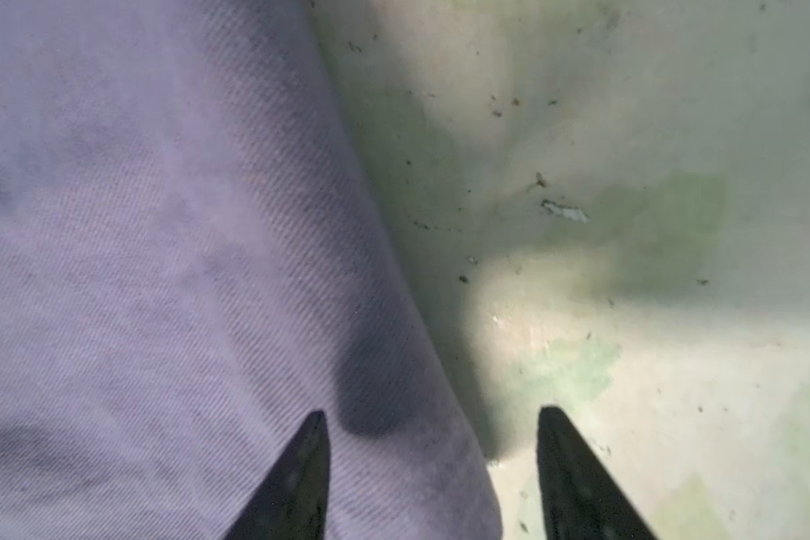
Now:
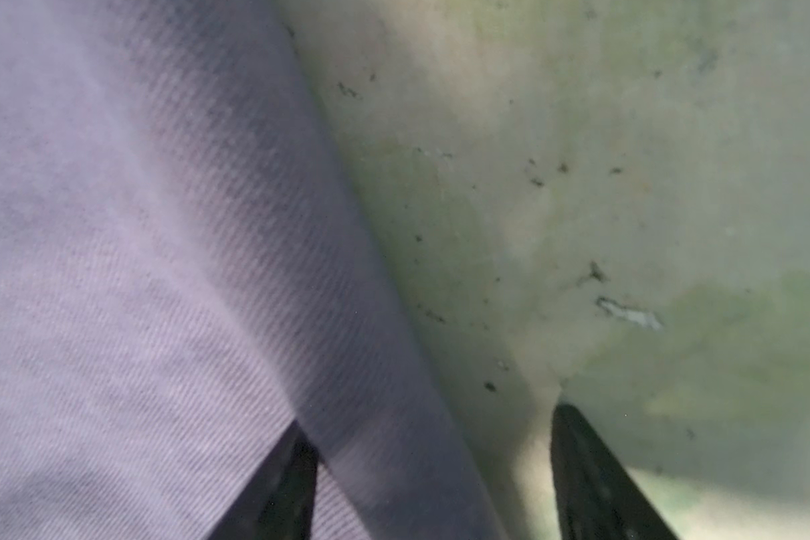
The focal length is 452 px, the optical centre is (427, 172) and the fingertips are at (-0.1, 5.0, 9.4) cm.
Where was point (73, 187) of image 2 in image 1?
[132, 116]
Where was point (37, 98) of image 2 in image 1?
[107, 42]
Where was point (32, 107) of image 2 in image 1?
[103, 51]
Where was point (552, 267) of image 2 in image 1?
[509, 179]
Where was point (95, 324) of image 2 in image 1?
[135, 241]
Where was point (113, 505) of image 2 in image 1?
[135, 407]
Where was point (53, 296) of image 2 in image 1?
[101, 215]
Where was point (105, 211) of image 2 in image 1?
[155, 135]
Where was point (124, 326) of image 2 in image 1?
[157, 243]
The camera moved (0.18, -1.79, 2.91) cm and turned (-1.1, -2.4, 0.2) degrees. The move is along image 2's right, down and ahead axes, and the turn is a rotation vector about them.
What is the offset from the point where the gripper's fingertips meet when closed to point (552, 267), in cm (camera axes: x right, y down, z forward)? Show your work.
Same point in image 1: (509, 179)
Lens distortion: small
Corrected for the turn = (509, 179) rotated by (1.1, 2.4, -0.2) degrees = (529, 170)
Disparity in y = 170 - 267 = -97 px
Pixels from centre = 170 - 172 = -2 px
Depth = (focal length * move down - pixels from centre * move ahead) / disparity = (452 * (-1.79) - (-2) * 2.91) / (-97) = (-809.08 - (-5.82)) / (-97) = -803.26 / (-97) = 8.3 cm
Right of the camera = (x - centre x) * depth / focal length = (552 - 427) * 8.3 / 452 = 2.3 cm
Down from the camera = (y - centre y) * depth / focal length = (267 - 172) * 8.3 / 452 = 1.7 cm
Offset = (right, down, depth) - fingertips = (2.3, 1.7, 8.3) - (-0.1, 5.0, 9.4) = (2.4, -3.3, -1.1) cm
Is that point where the fingertips would close? no
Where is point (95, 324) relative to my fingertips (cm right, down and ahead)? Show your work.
Same point in image 1: (135, 241)
Lens distortion: small
Corrected for the turn = (135, 241) rotated by (1.1, 2.4, -0.2) degrees = (162, 231)
Disparity in y = 231 - 324 = -93 px
Pixels from centre = 231 - 172 = 59 px
Depth = (focal length * move down - pixels from centre * move ahead) / disparity = (452 * (-1.79) - 59 * 2.91) / (-93) = (-809.08 - 171.69) / (-93) = -980.77 / (-93) = 10.5 cm
Right of the camera ≈ -7.7 cm
Down from the camera ≈ 3.3 cm
Offset = (right, down, depth) - fingertips = (-7.7, 3.3, 10.5) - (-0.1, 5.0, 9.4) = (-7.6, -1.7, 1.1) cm
Is that point where the fingertips would close? no
